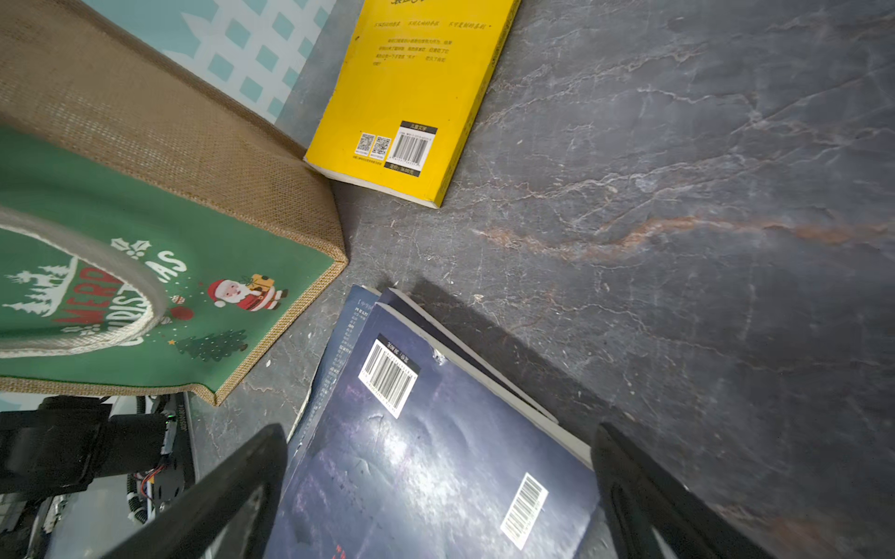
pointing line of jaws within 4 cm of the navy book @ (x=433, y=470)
Nope
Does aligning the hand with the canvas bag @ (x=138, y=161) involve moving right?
Nope
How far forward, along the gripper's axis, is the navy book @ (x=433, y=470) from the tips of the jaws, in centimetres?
Along where the gripper points, the separation between its tips and the navy book @ (x=433, y=470) is 3.1 cm.
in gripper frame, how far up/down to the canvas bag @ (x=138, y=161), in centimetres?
The gripper's vertical error to the canvas bag @ (x=138, y=161), expressed in its own frame, is 5.7 cm up.
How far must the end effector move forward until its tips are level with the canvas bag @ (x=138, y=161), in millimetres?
To be level with the canvas bag @ (x=138, y=161), the gripper must still advance 136 mm.
